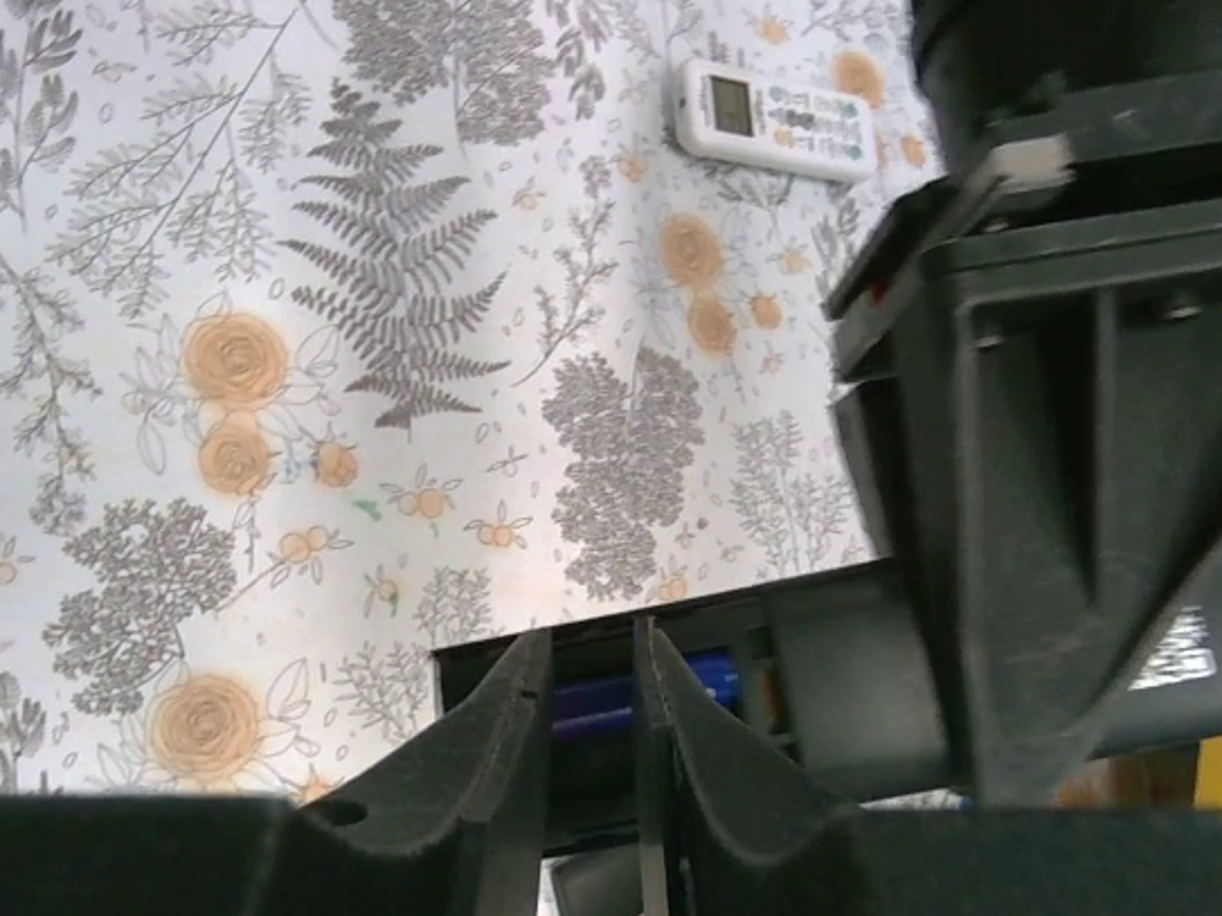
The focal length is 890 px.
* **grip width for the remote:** 4.9 centimeters.
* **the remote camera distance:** 46.5 centimeters.
